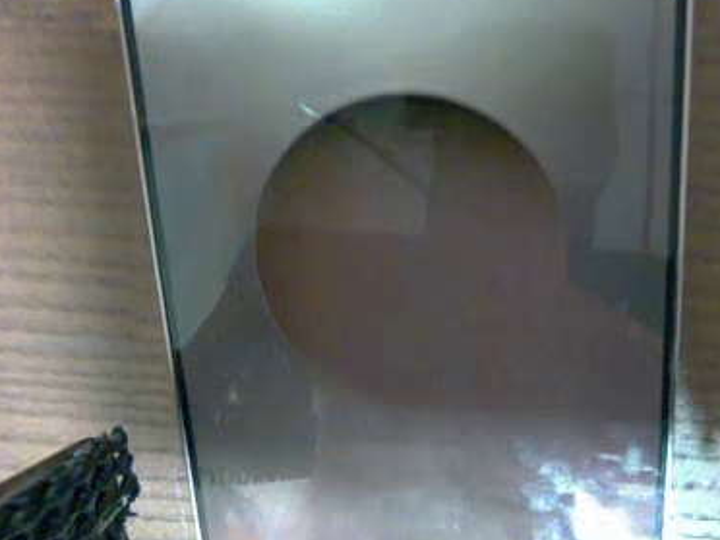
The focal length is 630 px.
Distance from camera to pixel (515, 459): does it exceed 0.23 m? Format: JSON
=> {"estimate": false}
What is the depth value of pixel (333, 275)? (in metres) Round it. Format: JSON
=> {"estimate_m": 0.10}
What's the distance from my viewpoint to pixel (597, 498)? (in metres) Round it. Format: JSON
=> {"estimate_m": 0.10}
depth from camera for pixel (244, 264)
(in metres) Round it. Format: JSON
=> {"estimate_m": 0.10}
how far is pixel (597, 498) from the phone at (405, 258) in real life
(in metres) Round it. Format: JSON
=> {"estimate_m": 0.05}
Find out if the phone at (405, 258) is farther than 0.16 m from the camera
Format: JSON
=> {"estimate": false}
